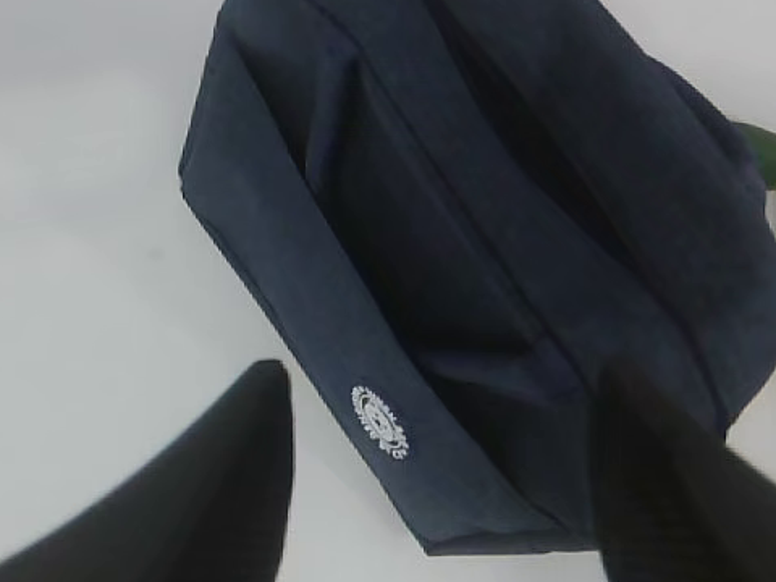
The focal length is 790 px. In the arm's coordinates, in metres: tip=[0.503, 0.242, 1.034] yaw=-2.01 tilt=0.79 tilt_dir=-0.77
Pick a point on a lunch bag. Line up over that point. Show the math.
Lunch bag: pixel (477, 201)
Spot straight below the gripper: (243, 480)
Offset right in the picture ≈ 0.035 m
Offset up in the picture ≈ 0.066 m
Picture right, in the arm's axes = (cos(yaw), sin(yaw)) = (cos(-2.01), sin(-2.01)) = (-0.425, -0.905)
Picture up, in the arm's axes = (-sin(yaw), cos(yaw)) = (0.905, -0.425)
Move = offset right · picture right + offset up · picture up = 0.035 · (-0.425, -0.905) + 0.066 · (0.905, -0.425) = (0.045, -0.060) m
Goal = tip + move = (0.503, 0.242) + (0.045, -0.060) = (0.548, 0.182) m
Distance to move = √(0.045² + (-0.060)²) = 0.075 m
Lined up to begin with (within 0.02 m)? 0.075 ≥ 0.02, so no
